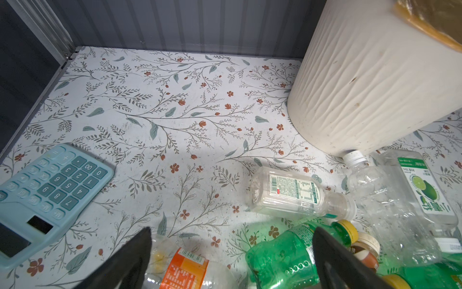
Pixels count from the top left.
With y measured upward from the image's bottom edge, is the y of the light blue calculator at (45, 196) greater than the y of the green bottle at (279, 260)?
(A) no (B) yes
(B) yes
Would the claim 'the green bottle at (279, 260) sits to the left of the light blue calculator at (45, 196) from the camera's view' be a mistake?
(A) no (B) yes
(B) yes
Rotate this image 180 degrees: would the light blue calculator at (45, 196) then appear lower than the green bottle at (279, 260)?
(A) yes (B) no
(A) yes
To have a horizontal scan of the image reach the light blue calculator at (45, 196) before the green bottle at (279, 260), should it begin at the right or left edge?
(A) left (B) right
(A) left
